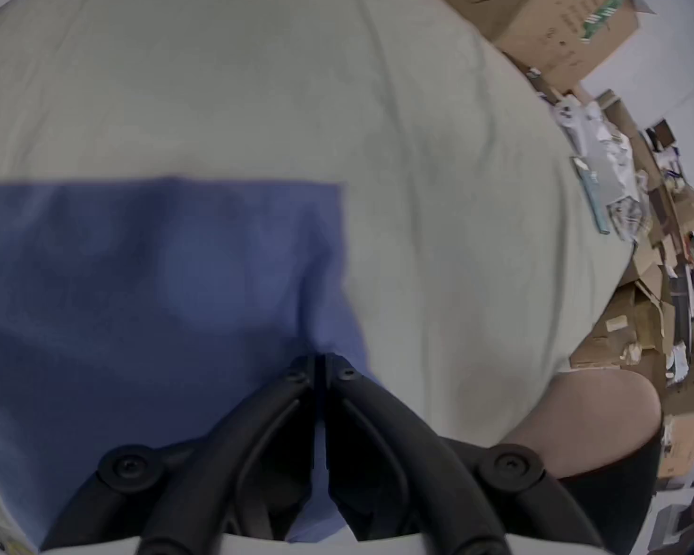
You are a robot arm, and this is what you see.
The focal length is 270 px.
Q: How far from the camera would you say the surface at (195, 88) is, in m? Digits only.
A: 0.131
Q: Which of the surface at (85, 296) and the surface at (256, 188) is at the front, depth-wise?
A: surface at (85, 296)
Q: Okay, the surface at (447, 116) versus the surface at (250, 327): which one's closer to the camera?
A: surface at (250, 327)
